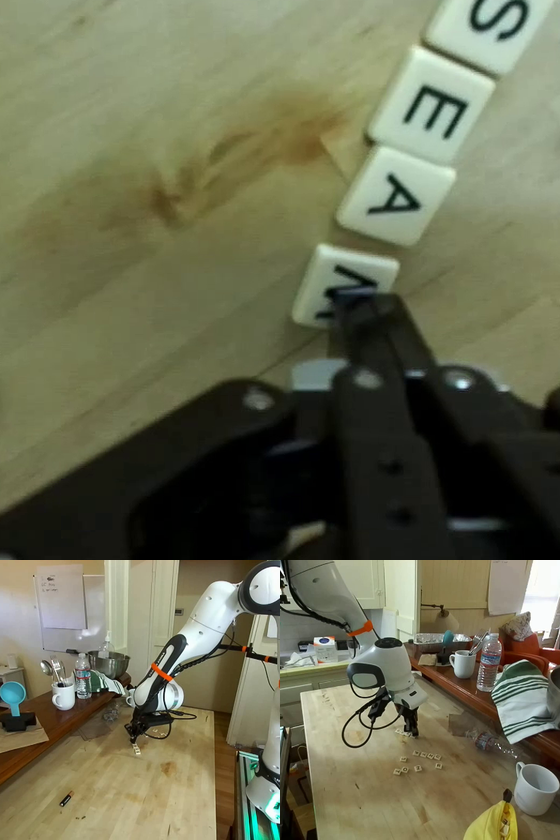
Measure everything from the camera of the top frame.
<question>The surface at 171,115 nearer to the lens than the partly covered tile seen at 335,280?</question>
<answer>Yes.</answer>
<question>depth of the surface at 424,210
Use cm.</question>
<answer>About 16.2cm.</answer>
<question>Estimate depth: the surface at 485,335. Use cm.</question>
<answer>About 19.2cm.</answer>
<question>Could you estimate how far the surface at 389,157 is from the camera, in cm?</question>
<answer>About 15.4cm.</answer>
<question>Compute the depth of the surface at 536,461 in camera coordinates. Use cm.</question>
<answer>About 10.1cm.</answer>
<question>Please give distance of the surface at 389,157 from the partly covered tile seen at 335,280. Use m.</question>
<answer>About 0.030m.</answer>
